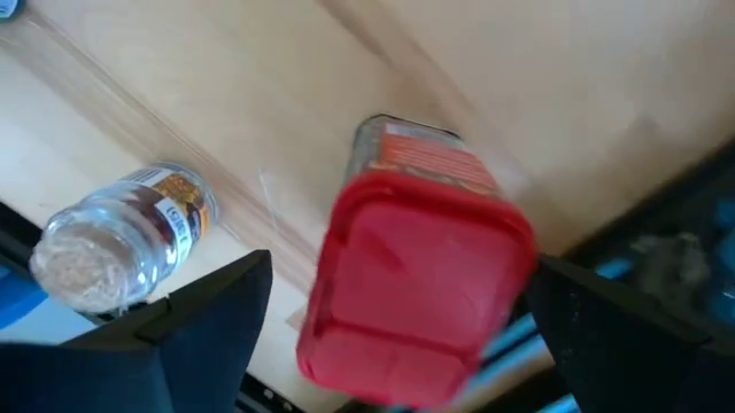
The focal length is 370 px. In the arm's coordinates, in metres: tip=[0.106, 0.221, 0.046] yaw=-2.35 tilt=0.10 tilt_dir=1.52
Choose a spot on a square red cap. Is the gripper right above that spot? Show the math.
Square red cap: at (418, 288)
Going straight down, the gripper lands at: (401, 267)
Offset right in the image ≈ 0.004 m
Offset up in the image ≈ 0.008 m (measured parallel to the ground, though from here the point appears below the landing spot)
Image right, in the arm's axes = (cos(yaw), sin(yaw)) = (cos(-2.35), sin(-2.35)) = (-0.703, -0.711)
Image up, in the arm's axes = (-sin(yaw), cos(yaw)) = (0.711, -0.703)
Move = offset right × image right + offset up × image up = 0.004 × (-0.703, -0.711) + 0.008 × (0.711, -0.703) = (0.003, -0.008) m
Goal = tip + move = (0.106, 0.221) + (0.003, -0.008) = (0.109, 0.213) m
Length of the move = √(0.003² + (-0.008)²) = 0.009 m
Lined up (within 0.02 m)? 0.009 < 0.02, so yes
